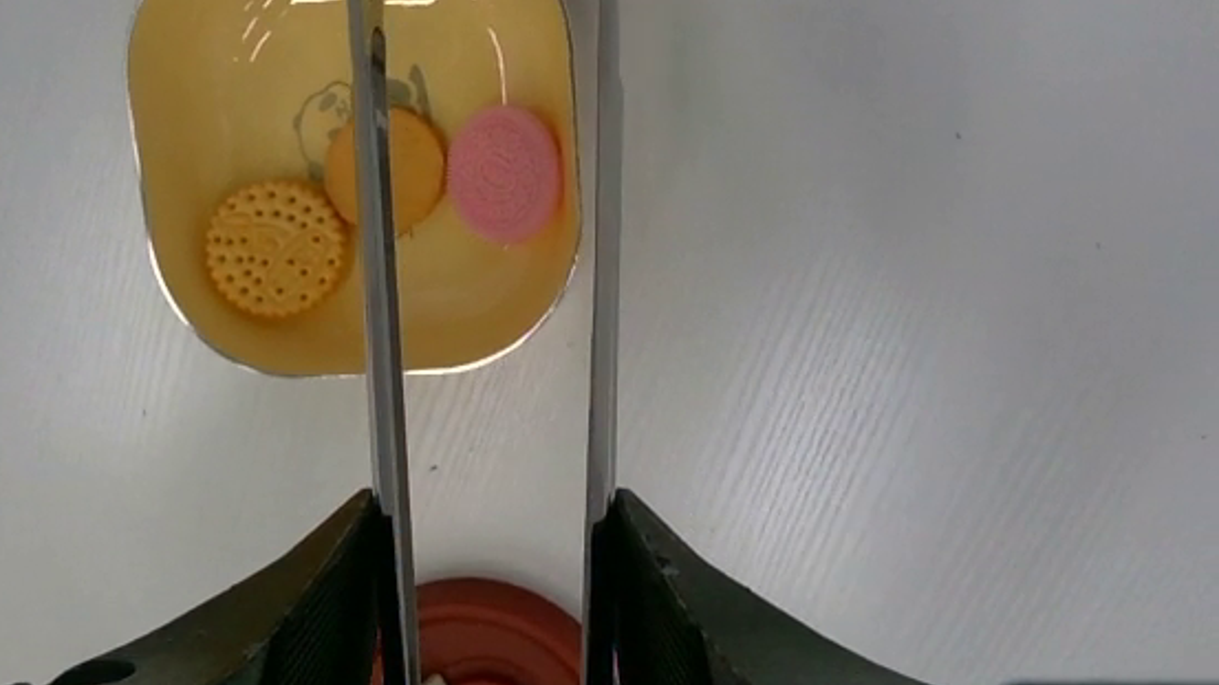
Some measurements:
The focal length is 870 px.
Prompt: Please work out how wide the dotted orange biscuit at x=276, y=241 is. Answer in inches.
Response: approximately 1.9 inches

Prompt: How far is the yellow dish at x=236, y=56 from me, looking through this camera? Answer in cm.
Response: approximately 28.9 centimetres

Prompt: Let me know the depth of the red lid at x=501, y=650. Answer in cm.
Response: approximately 32.3 centimetres

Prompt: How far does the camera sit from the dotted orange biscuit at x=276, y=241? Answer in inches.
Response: approximately 11.6 inches

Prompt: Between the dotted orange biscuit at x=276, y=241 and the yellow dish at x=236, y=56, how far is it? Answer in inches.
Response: approximately 2.5 inches

